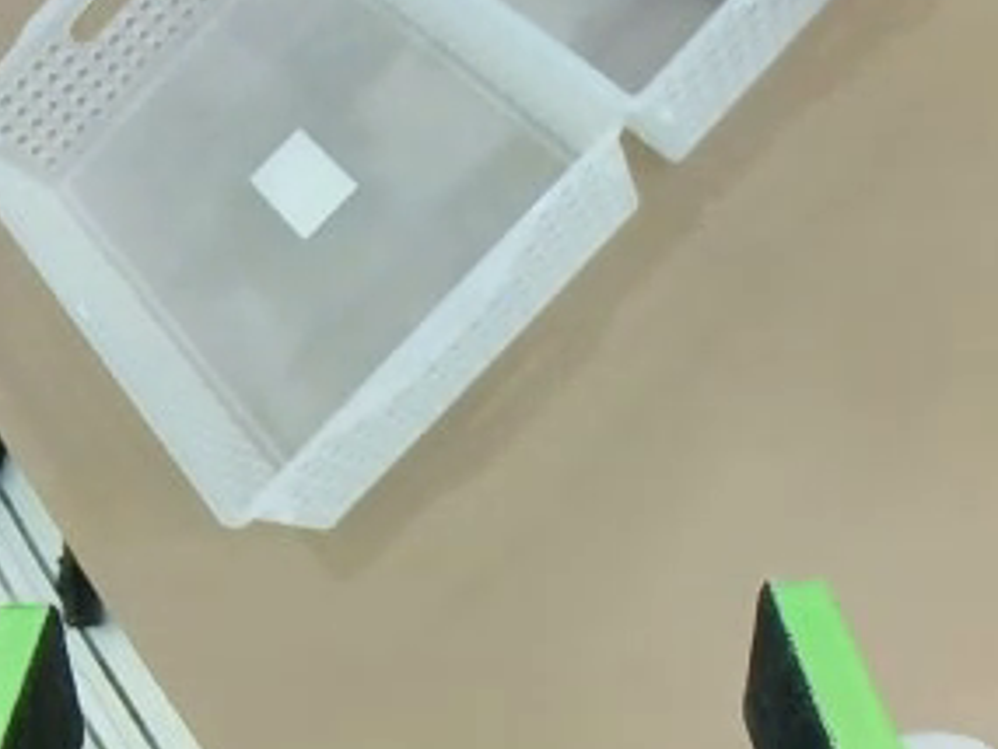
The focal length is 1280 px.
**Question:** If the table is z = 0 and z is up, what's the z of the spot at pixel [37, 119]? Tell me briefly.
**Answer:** Its height is 1.6 in.

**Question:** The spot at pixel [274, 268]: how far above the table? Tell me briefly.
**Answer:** It's 0.0 in up.

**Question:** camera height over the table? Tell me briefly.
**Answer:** It's 18.6 in up.

